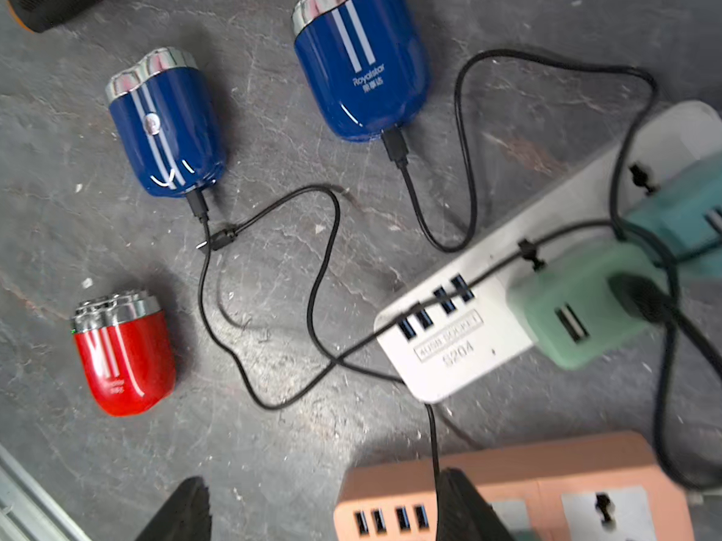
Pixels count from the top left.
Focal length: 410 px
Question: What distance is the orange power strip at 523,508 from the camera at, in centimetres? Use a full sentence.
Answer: The distance between the lens and the orange power strip at 523,508 is 19.3 centimetres.

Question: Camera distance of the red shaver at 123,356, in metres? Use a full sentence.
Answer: The red shaver at 123,356 lies at roughly 0.239 metres from the camera.

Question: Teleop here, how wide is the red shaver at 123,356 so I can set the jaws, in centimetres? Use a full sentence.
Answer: Side to side, the width of the red shaver at 123,356 is about 5.2 centimetres.

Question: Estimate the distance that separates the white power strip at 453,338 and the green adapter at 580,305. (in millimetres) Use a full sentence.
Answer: The distance from the white power strip at 453,338 to the green adapter at 580,305 is 64 millimetres.

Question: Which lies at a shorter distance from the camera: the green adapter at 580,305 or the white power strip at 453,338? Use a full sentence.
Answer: Of the white power strip at 453,338 and the green adapter at 580,305, the one nearer the lens is the green adapter.

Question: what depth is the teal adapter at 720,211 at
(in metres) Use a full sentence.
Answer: Seen from the camera, the teal adapter at 720,211 lies at a depth of 0.123 metres.

